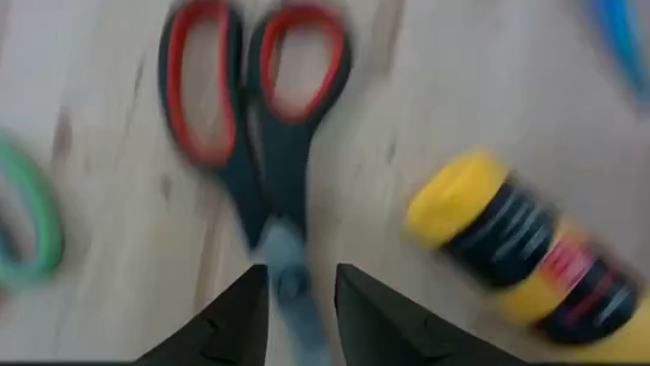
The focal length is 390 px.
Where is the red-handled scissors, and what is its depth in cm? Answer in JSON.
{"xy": [266, 188], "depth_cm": 14.5}
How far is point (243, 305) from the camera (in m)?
0.079
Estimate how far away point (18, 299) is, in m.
0.160
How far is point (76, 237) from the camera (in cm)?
15.9
